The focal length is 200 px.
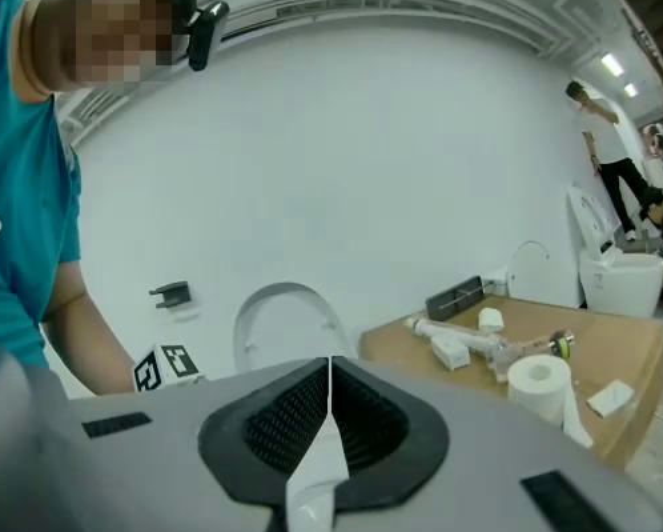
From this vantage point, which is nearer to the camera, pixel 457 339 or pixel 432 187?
pixel 457 339

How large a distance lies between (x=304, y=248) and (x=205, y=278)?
0.482 m

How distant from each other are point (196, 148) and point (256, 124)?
342mm

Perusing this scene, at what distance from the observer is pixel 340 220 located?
85.6 cm

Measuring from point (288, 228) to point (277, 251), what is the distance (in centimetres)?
10.8

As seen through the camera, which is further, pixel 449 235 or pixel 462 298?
pixel 449 235

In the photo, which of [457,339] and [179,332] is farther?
[179,332]

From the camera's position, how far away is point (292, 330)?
624 mm

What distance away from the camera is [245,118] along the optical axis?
0.841 m

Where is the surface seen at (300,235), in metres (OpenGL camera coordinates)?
(-0.134, 0.131, -0.849)

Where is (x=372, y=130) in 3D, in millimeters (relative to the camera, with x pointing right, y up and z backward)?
(204, 672, -869)

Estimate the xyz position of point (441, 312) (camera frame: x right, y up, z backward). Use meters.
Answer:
(0.436, -0.188, -0.736)

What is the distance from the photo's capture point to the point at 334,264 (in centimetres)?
85.4

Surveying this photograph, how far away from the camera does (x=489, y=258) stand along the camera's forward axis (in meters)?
0.892

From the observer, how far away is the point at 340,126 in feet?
2.824

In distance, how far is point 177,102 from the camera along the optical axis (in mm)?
833

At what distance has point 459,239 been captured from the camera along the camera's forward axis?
0.883 meters

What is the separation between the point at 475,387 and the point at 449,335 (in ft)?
0.631

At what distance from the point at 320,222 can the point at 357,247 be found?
19.5 cm

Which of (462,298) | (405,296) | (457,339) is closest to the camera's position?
(457,339)

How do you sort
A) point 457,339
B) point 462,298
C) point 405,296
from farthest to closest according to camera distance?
point 405,296 → point 462,298 → point 457,339

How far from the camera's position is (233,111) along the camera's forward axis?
0.840 m

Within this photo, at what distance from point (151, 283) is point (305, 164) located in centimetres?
98.5
